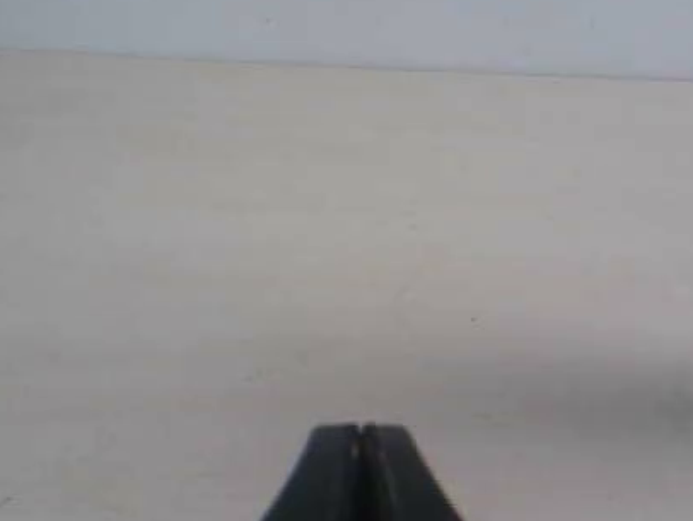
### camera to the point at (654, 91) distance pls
Estimated at 62.6 centimeters.

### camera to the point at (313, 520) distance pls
Estimated at 8.5 centimeters.

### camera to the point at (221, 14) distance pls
Estimated at 61.9 centimeters.

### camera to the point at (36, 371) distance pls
Estimated at 36.9 centimeters.

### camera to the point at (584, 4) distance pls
Estimated at 60.8 centimeters.

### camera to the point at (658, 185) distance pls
Estimated at 51.5 centimeters.

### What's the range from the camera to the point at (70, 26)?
About 62.8 centimeters from the camera.

